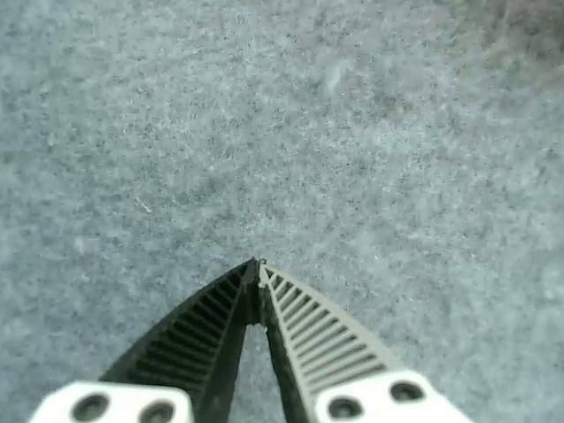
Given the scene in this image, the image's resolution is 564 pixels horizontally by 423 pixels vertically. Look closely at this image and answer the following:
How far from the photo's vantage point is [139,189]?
0.455 ft

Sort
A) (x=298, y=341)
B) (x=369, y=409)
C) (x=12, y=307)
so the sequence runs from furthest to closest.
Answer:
(x=12, y=307)
(x=298, y=341)
(x=369, y=409)

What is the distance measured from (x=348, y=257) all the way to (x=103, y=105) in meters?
0.102

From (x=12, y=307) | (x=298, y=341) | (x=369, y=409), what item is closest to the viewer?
(x=369, y=409)

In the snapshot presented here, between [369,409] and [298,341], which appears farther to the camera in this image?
[298,341]

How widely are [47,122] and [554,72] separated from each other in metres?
0.188

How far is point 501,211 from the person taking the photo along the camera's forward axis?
145 millimetres

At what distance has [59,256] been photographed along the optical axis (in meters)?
0.135

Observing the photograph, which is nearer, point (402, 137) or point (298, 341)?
point (298, 341)

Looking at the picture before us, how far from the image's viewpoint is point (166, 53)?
0.475 feet

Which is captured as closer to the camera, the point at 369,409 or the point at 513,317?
the point at 369,409

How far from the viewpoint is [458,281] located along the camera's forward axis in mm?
142

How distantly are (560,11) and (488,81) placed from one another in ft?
0.146

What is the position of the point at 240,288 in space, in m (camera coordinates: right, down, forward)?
(-0.012, 0.022, 0.115)

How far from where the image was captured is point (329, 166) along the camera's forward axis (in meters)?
0.143

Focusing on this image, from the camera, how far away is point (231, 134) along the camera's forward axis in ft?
0.468

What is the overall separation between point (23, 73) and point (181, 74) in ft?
0.182

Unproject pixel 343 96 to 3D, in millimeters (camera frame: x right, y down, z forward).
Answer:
(22, -42, 147)

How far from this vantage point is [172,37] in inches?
5.73

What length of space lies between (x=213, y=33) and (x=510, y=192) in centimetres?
12.3

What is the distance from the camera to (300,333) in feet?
0.317

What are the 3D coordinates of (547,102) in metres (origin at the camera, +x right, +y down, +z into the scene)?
(0.100, -0.041, 0.151)

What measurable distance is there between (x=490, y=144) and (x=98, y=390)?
14.5cm
